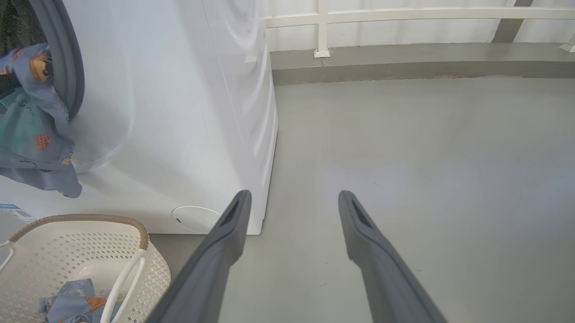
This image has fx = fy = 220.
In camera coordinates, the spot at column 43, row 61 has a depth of 24.6 cm.
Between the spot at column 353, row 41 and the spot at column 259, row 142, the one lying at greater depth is the spot at column 353, row 41.
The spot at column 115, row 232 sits 39.5 cm from the camera.
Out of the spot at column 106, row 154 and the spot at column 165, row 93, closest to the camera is the spot at column 165, row 93.
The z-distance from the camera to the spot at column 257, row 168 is 42.3 cm.
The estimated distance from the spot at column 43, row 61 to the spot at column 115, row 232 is 29.3 cm.
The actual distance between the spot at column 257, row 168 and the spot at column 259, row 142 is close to 5.5 cm.
